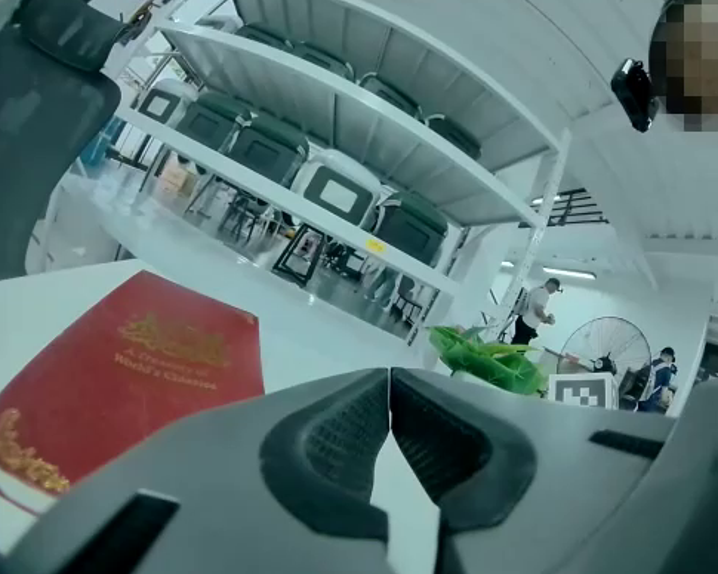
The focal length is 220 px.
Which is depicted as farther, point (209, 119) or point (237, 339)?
point (209, 119)

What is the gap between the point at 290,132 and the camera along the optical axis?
0.734m

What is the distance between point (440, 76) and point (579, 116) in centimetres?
167.9

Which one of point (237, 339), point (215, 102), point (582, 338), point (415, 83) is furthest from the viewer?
point (582, 338)

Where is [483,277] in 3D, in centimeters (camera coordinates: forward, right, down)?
(125.4, 76.5, -4.6)

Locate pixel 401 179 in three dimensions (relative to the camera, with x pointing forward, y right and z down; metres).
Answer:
(1.152, 0.234, -0.606)

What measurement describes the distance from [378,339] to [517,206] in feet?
3.125

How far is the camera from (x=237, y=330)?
26.3 cm

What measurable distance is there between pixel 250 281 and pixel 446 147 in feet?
3.372

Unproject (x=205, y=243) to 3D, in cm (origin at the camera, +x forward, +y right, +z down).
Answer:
(113.6, -86.8, -22.1)

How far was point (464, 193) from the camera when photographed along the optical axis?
91.7 cm

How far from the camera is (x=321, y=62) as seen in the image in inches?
25.59

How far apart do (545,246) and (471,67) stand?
479.1 cm

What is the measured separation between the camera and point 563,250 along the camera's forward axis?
11.400ft

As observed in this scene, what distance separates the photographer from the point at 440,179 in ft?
3.033

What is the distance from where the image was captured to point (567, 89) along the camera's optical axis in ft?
2.996

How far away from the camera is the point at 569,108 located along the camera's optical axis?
41.85 inches

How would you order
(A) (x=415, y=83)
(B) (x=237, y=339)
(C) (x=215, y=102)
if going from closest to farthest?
(B) (x=237, y=339) < (C) (x=215, y=102) < (A) (x=415, y=83)

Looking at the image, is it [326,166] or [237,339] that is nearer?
[237,339]

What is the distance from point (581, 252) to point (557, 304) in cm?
120.5

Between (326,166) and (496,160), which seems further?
(496,160)

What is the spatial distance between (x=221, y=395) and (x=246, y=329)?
0.404 ft

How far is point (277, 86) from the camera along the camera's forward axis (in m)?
0.749
